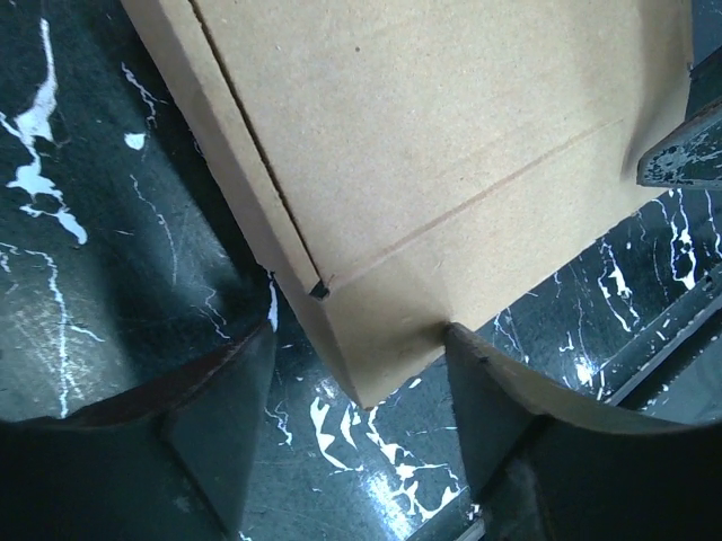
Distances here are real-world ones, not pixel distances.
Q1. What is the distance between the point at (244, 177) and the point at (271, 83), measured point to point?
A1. 2.3cm.

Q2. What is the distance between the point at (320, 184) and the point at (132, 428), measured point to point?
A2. 7.1cm.

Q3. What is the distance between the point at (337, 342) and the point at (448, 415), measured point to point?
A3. 10.1cm.

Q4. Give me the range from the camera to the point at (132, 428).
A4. 6.1cm.

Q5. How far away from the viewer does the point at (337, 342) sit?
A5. 12.5cm.

